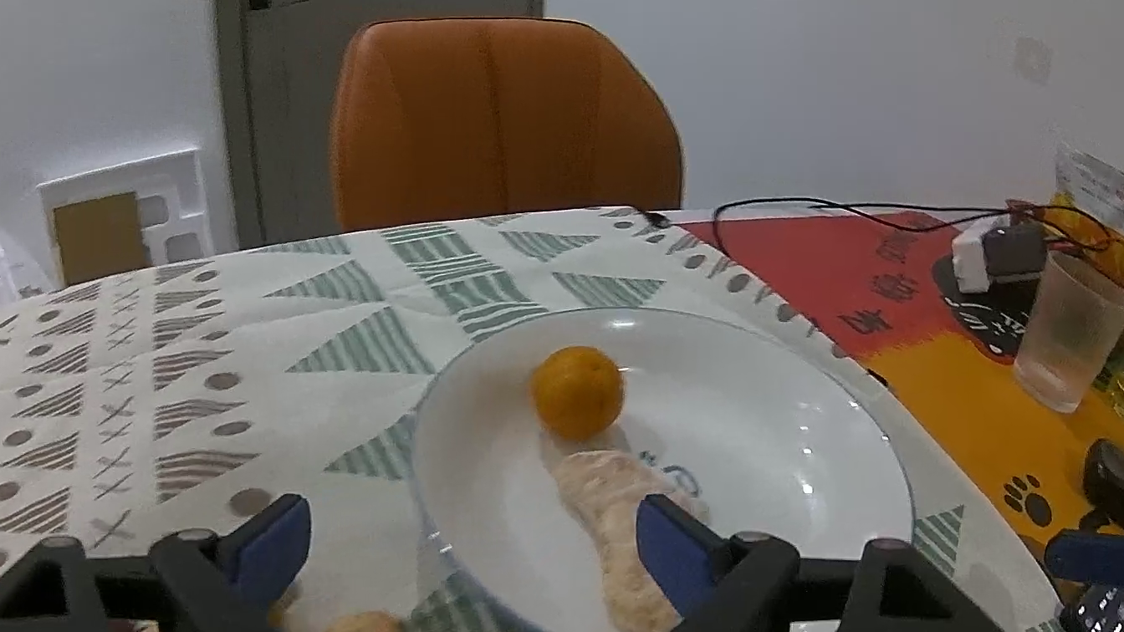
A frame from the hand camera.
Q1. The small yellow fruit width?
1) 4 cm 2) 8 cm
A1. 1)

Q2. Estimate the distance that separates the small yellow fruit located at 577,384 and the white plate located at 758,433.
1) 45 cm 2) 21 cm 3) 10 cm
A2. 3)

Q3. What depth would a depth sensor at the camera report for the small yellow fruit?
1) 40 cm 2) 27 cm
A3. 2)

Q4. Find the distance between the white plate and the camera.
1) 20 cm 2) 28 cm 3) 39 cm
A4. 2)

